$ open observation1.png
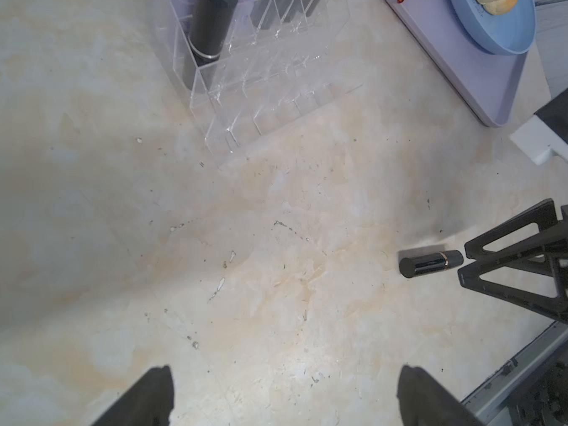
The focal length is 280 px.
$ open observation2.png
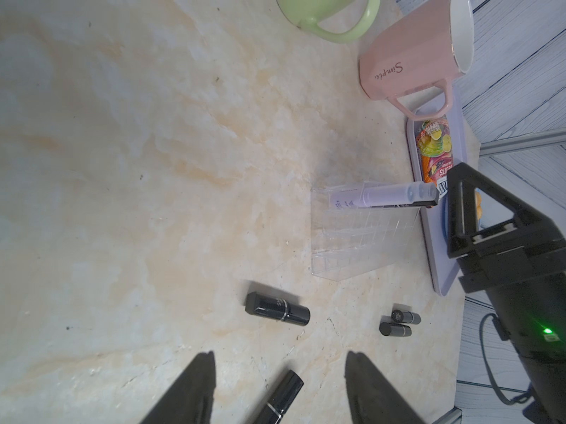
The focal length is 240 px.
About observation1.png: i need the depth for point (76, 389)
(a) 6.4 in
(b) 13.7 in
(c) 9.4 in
a
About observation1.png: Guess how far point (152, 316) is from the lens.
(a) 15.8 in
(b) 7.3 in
b
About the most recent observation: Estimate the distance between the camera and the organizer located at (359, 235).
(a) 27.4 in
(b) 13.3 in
b
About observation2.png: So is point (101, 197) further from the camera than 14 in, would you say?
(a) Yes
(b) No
b
